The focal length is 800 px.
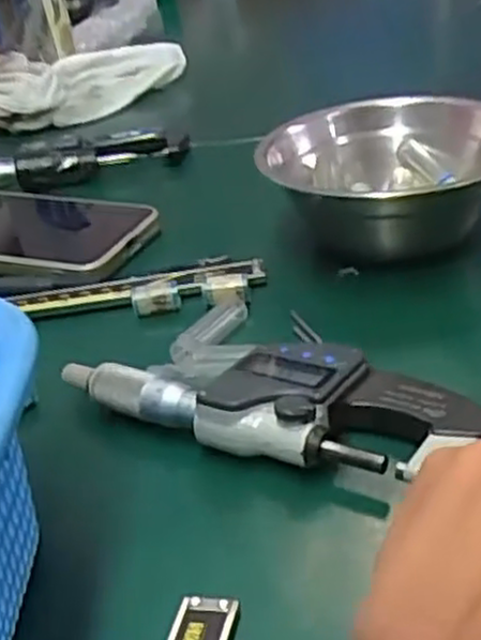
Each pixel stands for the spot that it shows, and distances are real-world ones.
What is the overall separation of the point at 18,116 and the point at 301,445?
441 mm

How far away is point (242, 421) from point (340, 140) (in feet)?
0.719

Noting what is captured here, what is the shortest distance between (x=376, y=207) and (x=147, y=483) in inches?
6.07

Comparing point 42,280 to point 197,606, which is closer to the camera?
point 197,606

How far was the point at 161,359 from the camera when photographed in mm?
374

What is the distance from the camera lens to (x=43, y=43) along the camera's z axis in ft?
2.118

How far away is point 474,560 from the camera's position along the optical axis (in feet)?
0.441

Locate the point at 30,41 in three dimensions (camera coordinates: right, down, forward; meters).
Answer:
(-0.157, -0.208, 0.645)

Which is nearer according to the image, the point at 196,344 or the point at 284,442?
the point at 284,442

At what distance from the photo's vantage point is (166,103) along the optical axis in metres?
0.697

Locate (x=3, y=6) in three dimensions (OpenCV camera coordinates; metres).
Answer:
(-0.174, -0.229, 0.637)

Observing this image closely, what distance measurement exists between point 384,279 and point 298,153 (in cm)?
9.3

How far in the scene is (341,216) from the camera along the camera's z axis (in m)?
0.357

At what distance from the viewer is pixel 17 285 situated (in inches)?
15.94

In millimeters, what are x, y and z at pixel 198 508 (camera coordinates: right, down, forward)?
(-14, 65, 271)

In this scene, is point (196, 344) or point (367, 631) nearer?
point (367, 631)

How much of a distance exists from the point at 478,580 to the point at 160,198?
0.429 m

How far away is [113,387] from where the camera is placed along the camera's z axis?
30.0 cm

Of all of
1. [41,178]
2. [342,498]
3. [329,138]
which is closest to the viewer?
[342,498]

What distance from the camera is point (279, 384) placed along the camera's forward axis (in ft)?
0.898

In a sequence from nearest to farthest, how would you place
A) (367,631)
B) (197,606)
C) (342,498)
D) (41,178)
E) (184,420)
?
1. (367,631)
2. (197,606)
3. (342,498)
4. (184,420)
5. (41,178)

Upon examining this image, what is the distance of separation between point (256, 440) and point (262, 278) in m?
0.130

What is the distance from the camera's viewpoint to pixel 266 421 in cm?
26.5
